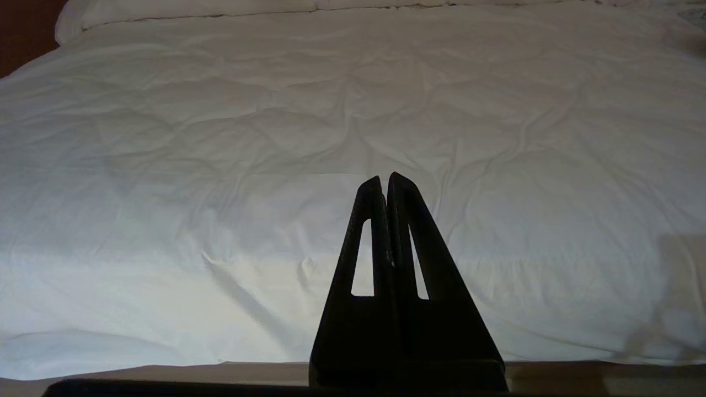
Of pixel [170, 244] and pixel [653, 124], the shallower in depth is pixel [170, 244].
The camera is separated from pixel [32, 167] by five hundred forty-one millimetres.
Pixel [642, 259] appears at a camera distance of four hundred thirty-seven millimetres.
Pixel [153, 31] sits nine hundred sixty-two millimetres from the camera.
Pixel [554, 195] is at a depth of four hundred eighty-four millimetres.
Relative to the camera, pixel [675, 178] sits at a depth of five hundred three millimetres.
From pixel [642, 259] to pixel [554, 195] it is one hundred twenty-four millimetres.
